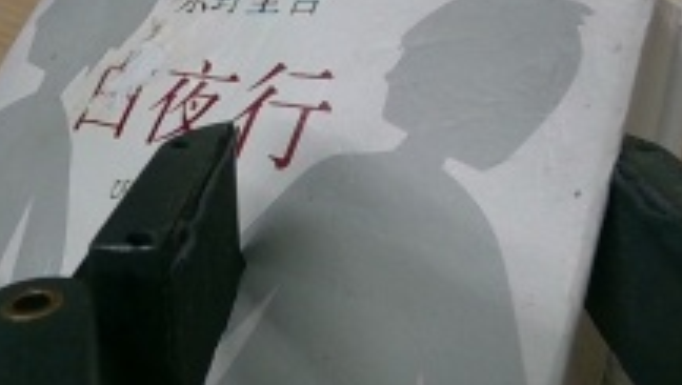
Query: Depth reading at the cover seen at column 393, row 71 in mm? Digits only.
Result: 102
Query: Which of the two, the spot at column 36, row 115 or the spot at column 279, row 200, is further from the camera?
Result: spot at column 36, row 115
Query: I'd like the distance from the camera to the spot at column 465, row 61. Report lengths in mm. Digits only.
Result: 97
Query: Quick one: depth of the spot at column 326, row 266 in mm? Digits only.
Result: 93
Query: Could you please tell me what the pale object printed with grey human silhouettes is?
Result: A book
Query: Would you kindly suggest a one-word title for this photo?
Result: Closeup
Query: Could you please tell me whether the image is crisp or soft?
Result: The image is rather soft and slightly blurry, with little fine detail.
